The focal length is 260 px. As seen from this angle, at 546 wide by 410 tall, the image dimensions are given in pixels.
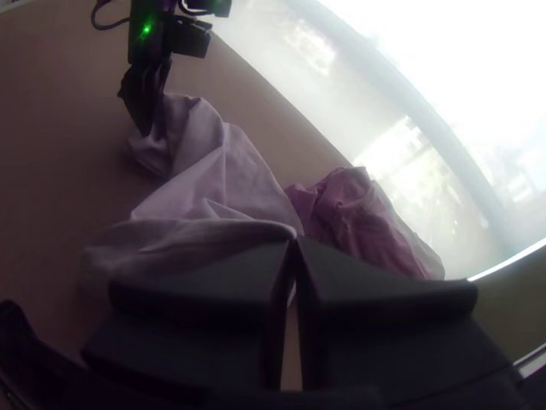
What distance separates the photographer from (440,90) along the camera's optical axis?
522 mm

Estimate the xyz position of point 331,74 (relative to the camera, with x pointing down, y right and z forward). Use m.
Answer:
(-0.367, 0.161, 0.659)

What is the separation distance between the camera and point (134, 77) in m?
0.212

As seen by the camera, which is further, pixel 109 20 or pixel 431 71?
pixel 431 71

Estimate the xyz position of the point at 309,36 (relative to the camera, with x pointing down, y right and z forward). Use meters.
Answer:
(-0.474, 0.098, 0.622)

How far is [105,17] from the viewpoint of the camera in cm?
41.6

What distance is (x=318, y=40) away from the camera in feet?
2.030

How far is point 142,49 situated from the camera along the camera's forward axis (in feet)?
0.728

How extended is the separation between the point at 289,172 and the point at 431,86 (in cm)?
45.3

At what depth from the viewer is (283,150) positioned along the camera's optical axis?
1.628ft

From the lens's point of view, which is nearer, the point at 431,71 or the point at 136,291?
the point at 136,291

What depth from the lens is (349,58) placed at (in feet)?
1.978

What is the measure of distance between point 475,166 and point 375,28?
47.1cm

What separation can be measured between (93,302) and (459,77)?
0.832m

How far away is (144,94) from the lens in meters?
0.238

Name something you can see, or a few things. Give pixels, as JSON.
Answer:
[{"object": "t-shirt", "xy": [211, 190]}]

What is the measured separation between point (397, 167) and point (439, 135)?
0.162m

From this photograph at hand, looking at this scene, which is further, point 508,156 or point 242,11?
point 242,11
